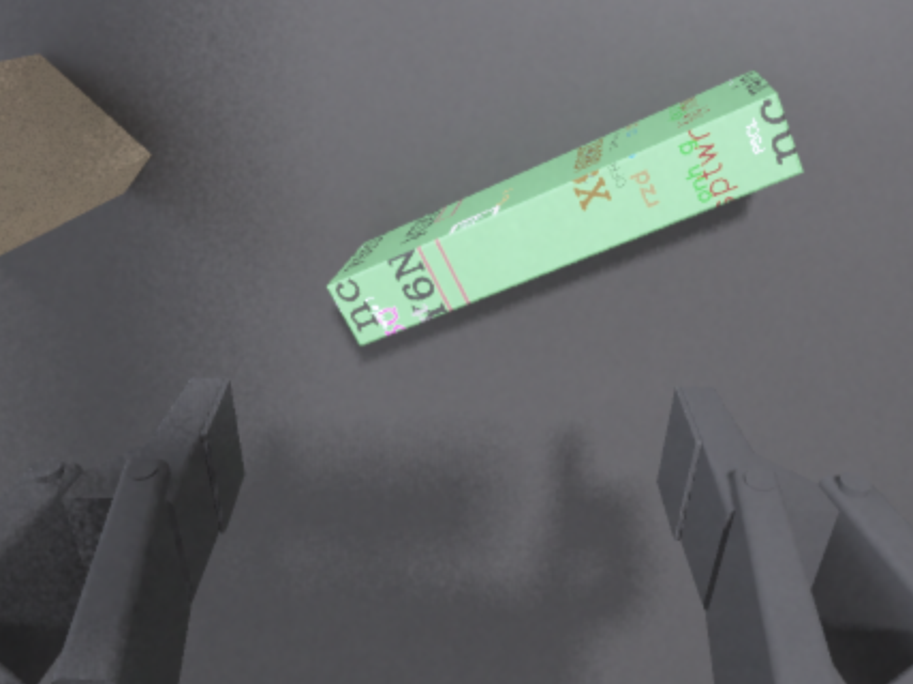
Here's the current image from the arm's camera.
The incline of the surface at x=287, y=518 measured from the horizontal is 0°.
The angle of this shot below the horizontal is 62°.
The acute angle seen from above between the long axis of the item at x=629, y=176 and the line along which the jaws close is 28°.
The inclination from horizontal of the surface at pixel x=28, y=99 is 90°.
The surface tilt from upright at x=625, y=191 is 90°.
